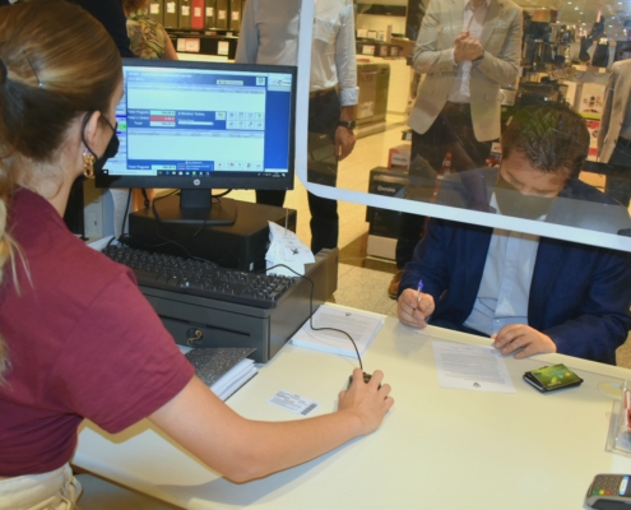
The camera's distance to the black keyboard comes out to two hundred twelve centimetres.
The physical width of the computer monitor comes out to forty-seven centimetres.
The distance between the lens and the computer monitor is two hundred twenty-eight centimetres.
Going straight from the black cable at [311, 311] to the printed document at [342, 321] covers seven centimetres.
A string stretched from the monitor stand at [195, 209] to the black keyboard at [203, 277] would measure twenty-nine centimetres.
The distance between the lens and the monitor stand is two hundred thirty-six centimetres.
